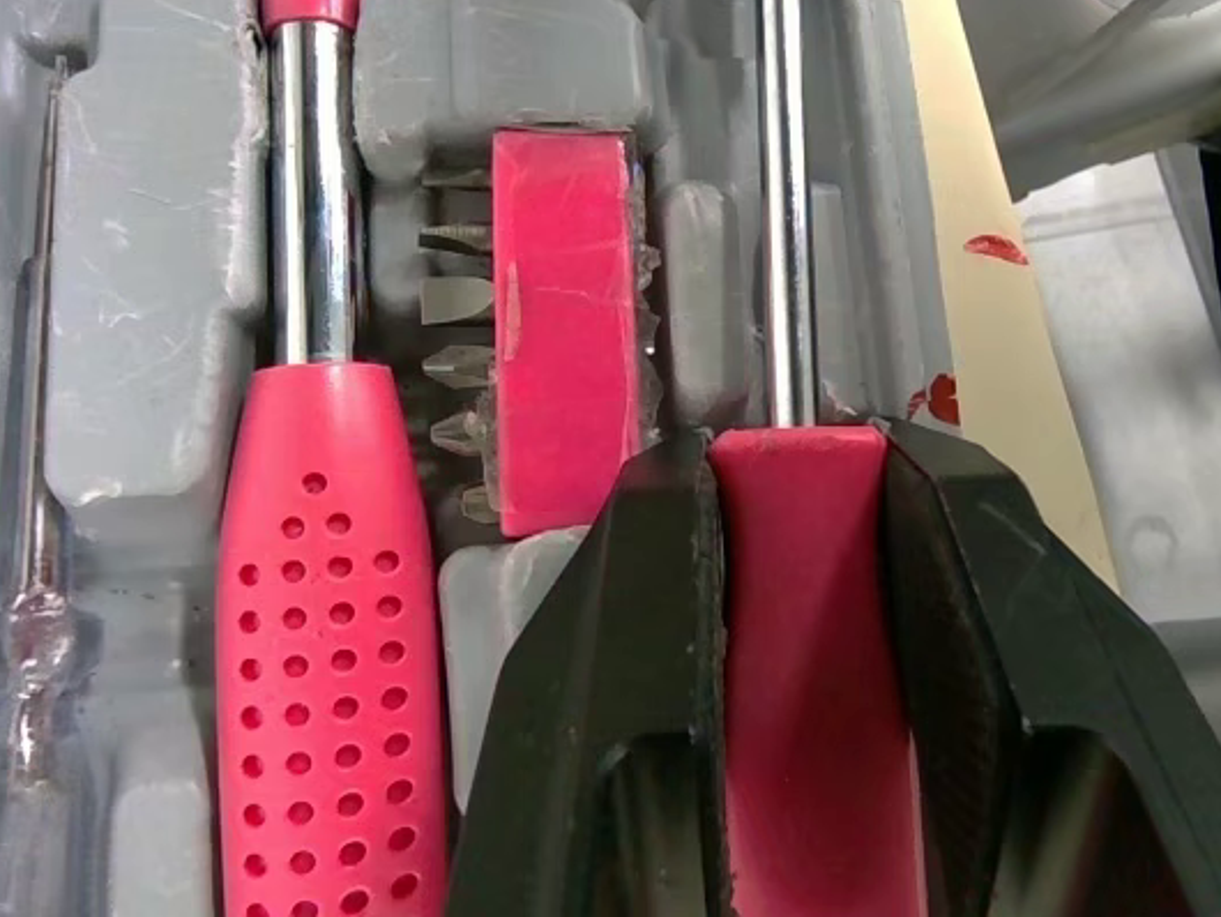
camera-to-hammer seen at (x=312, y=503) distance: 0.090 metres.
camera-to-pink bit holder seen at (x=563, y=319) distance: 0.099 metres.
camera-to-screwdriver seen at (x=791, y=593) distance: 0.087 metres.
camera-to-open tool case seen at (x=167, y=226) distance: 0.097 metres.
length estimate for the pink bit holder seen at (x=563, y=319): 0.045 metres.
